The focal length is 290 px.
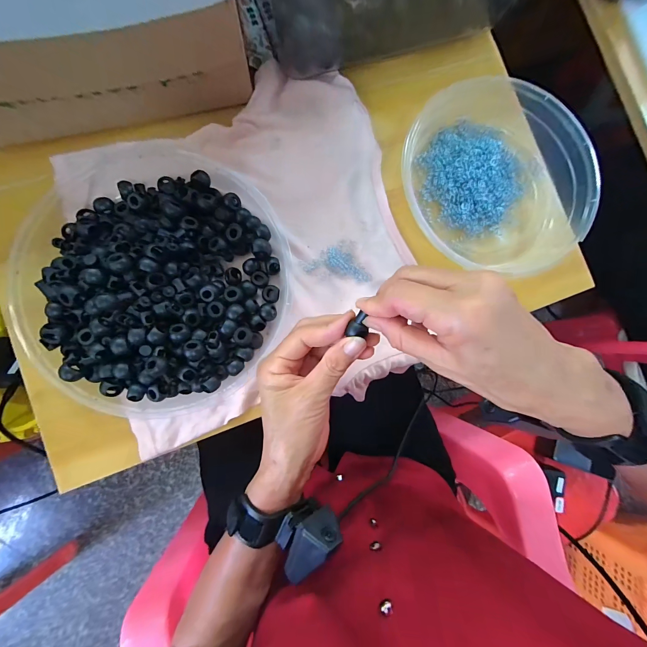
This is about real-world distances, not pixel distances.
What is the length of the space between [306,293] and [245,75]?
219 millimetres

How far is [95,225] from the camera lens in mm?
268

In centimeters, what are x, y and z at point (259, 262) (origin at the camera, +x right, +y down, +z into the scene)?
(-6.4, -6.0, 28.9)

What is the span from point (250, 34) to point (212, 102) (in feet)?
0.29

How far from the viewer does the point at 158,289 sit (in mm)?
254

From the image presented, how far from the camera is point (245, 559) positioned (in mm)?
247

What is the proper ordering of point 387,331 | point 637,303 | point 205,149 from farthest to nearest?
point 637,303 → point 205,149 → point 387,331

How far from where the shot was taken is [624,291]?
1.936 ft

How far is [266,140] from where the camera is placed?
30.8cm

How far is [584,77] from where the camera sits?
0.59m

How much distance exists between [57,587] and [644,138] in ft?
4.82

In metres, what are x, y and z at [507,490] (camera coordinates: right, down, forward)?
(0.219, 0.199, 0.346)

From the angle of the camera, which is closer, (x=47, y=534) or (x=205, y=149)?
(x=205, y=149)

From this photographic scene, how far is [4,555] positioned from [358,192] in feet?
3.69

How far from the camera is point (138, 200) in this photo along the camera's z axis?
273 millimetres

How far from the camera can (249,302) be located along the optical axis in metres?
0.28

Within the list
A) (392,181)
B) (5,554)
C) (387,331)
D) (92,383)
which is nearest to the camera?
(387,331)

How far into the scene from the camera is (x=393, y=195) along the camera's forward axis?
1.081ft

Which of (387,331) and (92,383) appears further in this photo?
(92,383)

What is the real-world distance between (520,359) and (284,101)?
1.095 ft

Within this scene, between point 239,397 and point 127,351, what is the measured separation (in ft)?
0.34

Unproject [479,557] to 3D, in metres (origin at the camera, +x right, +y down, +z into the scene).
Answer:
(0.120, 0.181, 0.225)
